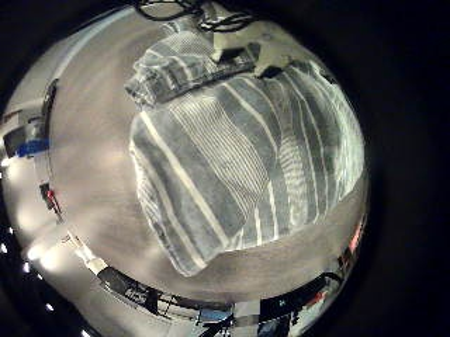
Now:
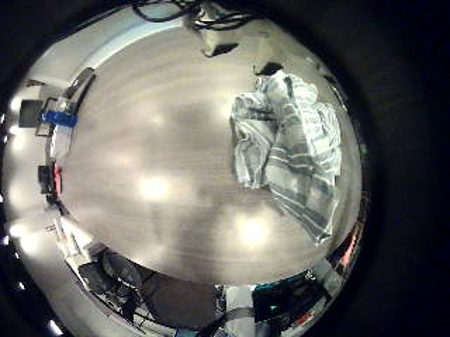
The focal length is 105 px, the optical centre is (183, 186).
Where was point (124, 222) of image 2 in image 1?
[114, 253]
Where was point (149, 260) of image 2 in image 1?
[150, 284]
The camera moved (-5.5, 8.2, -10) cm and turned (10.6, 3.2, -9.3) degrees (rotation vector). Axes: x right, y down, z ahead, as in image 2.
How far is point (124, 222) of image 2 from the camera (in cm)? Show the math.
Same point in image 1: (114, 253)
Lens distortion: too large to triangulate
Depth by eye ≈ 27.9 cm
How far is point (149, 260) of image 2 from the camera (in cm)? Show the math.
Same point in image 1: (150, 284)
Lens distortion: too large to triangulate
Depth by eye ≈ 26.8 cm
